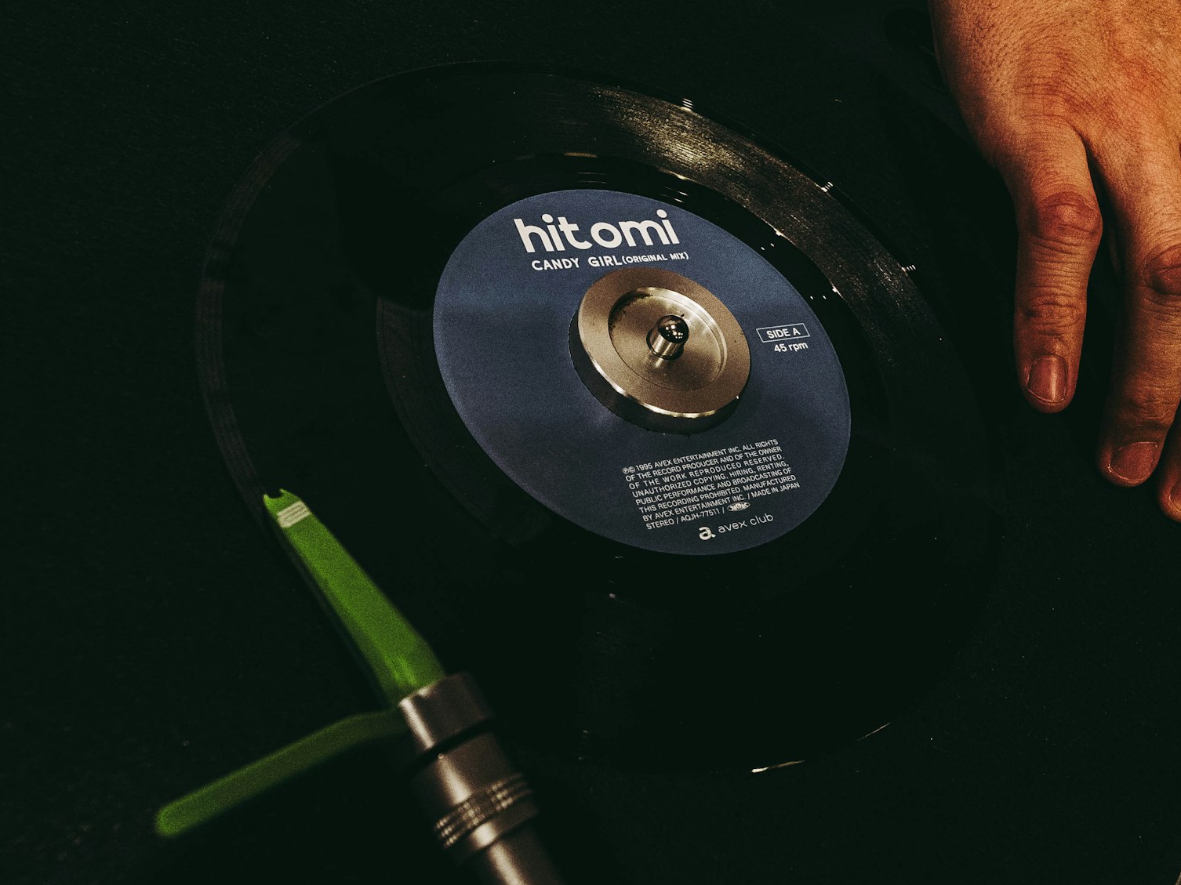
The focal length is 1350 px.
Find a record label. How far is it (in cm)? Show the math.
Location: (641, 373)
Opposite edges: (451, 252), (830, 491)
Size in the image = √((830 - 451)² + (491 - 252)²) = 448 px
Real size ≈ 9.6 cm
Distance from the camera = focal length · real size / size in the image = 1350 · 9.6 / 448 = 28.9 cm
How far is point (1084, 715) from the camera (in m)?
0.274
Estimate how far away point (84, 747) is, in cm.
19.7
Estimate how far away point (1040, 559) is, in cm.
29.7
